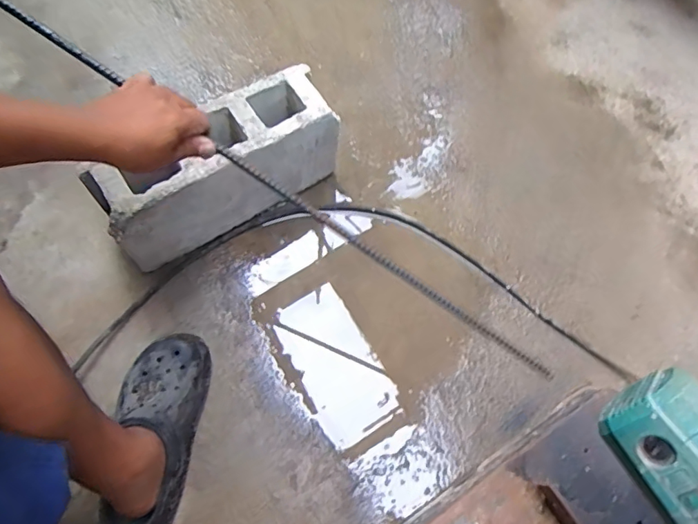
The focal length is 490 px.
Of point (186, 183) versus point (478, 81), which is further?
point (478, 81)

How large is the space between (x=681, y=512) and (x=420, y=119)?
2.629 feet

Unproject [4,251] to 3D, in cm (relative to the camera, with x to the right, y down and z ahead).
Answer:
(-60.4, -1.9, 87.2)

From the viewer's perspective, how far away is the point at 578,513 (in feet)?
2.229

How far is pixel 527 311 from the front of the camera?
870 mm

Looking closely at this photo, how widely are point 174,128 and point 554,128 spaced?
830 mm

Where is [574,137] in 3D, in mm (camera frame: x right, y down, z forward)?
(479, -265, 1040)

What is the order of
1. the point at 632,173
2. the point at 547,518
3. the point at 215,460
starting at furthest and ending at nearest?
the point at 632,173 → the point at 215,460 → the point at 547,518

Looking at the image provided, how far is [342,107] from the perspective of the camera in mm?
1043

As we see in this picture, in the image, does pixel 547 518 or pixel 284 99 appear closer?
pixel 547 518

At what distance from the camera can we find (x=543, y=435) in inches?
28.89

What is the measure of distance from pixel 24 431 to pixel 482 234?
0.752 m

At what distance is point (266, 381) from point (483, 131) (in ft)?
2.158

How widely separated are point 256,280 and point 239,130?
0.835ft

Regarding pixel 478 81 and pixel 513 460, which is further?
pixel 478 81

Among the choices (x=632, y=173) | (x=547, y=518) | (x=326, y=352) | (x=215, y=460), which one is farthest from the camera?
(x=632, y=173)

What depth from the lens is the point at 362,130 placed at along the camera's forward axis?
1011mm

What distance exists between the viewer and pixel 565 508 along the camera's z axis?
2.142 feet

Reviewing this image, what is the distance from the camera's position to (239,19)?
115.8 cm

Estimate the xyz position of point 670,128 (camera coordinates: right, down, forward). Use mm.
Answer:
(688, -285, 1046)

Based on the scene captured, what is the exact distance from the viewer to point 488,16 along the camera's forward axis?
45.90 inches

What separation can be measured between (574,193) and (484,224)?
0.209m

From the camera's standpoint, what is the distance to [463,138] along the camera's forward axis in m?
1.003
